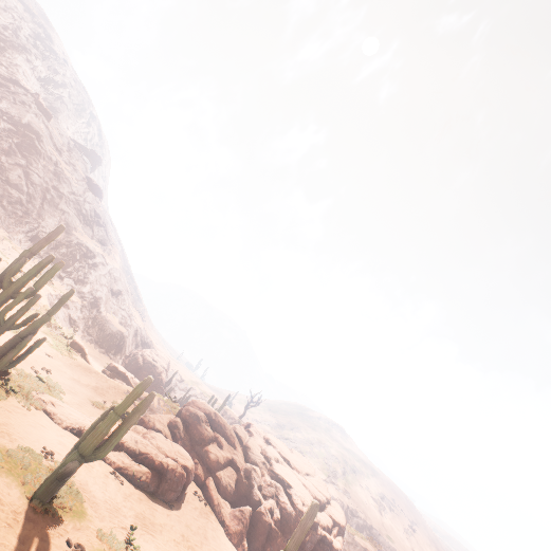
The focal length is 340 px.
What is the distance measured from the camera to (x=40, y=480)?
8.66m

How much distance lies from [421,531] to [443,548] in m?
7.17

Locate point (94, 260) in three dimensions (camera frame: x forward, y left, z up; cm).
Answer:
(4489, 2490, 216)

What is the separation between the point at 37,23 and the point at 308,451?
103 meters

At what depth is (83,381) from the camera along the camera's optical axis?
2034 cm

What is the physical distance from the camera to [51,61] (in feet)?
210

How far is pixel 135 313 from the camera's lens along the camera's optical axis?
5817cm

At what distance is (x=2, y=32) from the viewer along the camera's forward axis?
178ft

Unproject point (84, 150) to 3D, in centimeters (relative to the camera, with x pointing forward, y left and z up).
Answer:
(6196, 3732, 2435)

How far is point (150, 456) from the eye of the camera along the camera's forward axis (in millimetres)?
14379

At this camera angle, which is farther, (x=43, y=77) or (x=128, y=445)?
(x=43, y=77)

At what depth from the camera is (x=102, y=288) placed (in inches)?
1747

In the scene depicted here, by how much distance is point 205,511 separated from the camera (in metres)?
16.2

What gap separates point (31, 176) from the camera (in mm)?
41347

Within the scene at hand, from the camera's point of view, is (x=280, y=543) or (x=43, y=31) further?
(x=43, y=31)

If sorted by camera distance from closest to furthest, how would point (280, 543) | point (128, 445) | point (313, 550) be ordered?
1. point (128, 445)
2. point (280, 543)
3. point (313, 550)

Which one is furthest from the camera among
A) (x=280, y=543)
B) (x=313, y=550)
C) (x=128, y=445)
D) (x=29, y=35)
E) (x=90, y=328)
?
(x=29, y=35)

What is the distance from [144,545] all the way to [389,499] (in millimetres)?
73519

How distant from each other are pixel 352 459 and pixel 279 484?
63.3 m

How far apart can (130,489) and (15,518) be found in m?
6.30

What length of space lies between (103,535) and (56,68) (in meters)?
85.7

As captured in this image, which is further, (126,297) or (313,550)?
(126,297)

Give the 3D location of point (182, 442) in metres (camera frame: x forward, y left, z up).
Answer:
(19.64, 5.37, -9.37)
